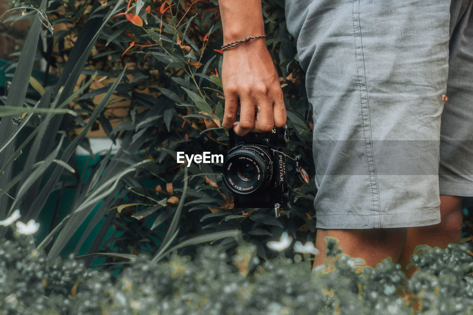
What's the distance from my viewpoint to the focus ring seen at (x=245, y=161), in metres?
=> Around 0.607 metres.
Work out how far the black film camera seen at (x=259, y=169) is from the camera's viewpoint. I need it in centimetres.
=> Around 59.6 centimetres.
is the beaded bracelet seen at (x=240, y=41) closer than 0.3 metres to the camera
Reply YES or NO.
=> NO.
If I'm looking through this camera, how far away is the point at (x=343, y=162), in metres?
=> Around 0.541 metres.
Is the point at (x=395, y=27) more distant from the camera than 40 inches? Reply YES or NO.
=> NO.
